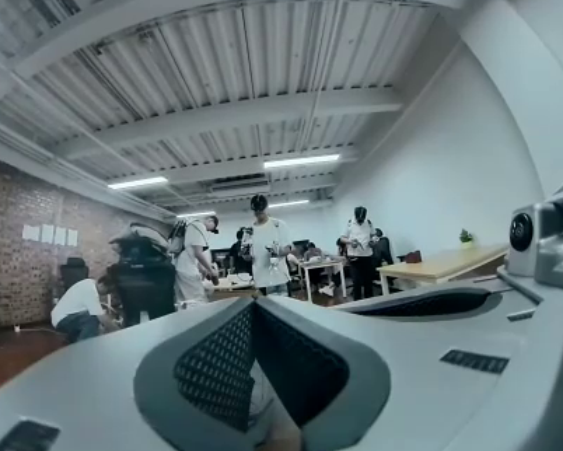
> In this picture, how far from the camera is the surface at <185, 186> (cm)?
Roughly 445.2 cm.
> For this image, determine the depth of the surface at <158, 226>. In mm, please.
Roughly 4810 mm.
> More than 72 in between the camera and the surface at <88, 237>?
Yes.
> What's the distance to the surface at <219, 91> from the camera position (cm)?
Roughly 210.7 cm.
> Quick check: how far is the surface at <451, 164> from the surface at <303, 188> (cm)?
Roughly 309.5 cm.
